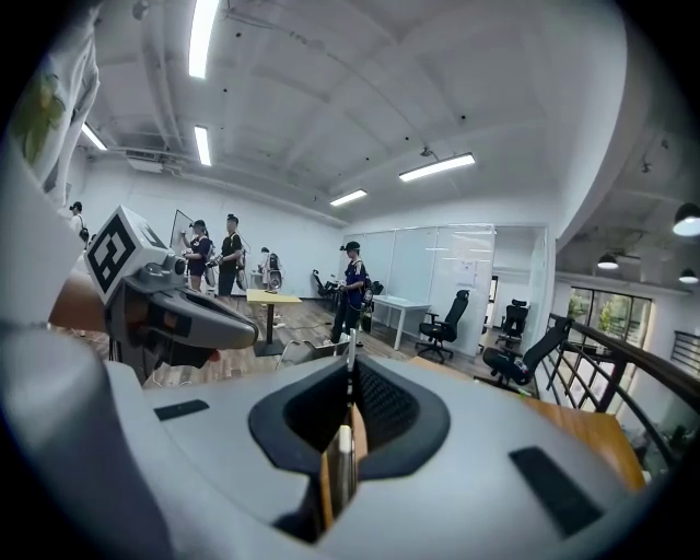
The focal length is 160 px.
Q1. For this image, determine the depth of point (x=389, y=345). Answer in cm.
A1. 269.6

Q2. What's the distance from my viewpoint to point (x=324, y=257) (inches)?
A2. 207.3

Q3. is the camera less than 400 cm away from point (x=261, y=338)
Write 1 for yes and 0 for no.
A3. 1

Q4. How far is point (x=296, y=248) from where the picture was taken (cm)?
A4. 470.3

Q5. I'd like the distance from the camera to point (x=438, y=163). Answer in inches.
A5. 72.1

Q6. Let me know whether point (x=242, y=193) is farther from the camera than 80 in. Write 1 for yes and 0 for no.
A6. 1

